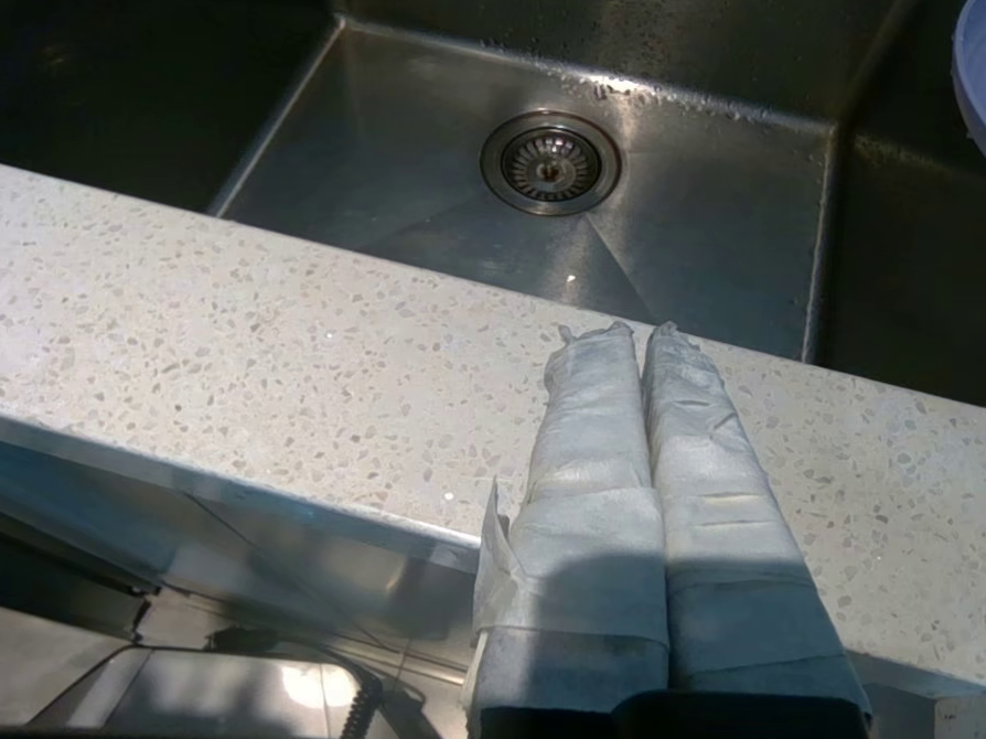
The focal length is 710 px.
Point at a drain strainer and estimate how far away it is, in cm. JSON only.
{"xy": [546, 156], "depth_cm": 61.7}
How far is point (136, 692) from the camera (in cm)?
74.3
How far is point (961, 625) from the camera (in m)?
0.23
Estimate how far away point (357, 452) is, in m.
0.24
